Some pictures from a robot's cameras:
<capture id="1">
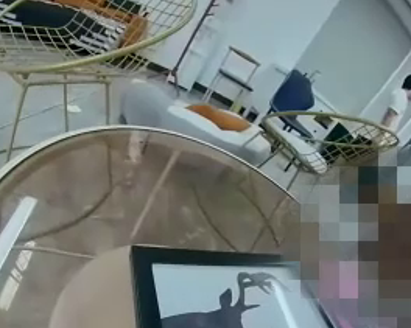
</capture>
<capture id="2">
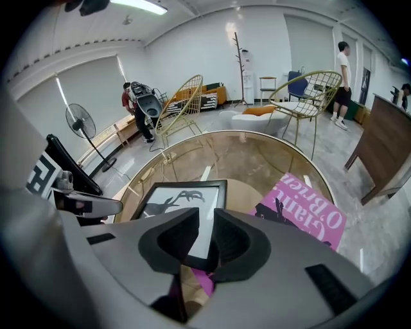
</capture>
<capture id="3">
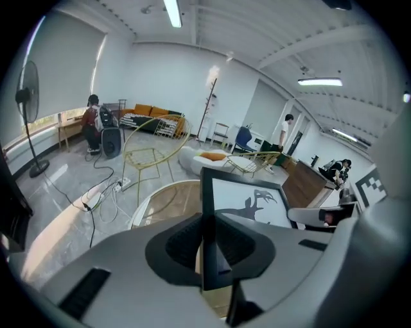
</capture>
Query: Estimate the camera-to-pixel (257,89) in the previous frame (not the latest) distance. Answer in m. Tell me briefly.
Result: 2.064m, roughly.
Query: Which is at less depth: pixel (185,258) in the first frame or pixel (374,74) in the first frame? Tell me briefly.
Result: Pixel (185,258) in the first frame is in front.
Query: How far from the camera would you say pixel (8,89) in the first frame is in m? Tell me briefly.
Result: It's about 1.116m away.
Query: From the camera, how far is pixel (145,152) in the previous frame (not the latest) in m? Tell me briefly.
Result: It's 1.510m away.
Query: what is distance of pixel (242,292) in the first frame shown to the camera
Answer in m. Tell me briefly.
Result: Roughly 0.191m.
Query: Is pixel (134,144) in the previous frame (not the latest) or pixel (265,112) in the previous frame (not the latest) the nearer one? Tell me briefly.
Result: Pixel (265,112) in the previous frame (not the latest) is closer to the camera.
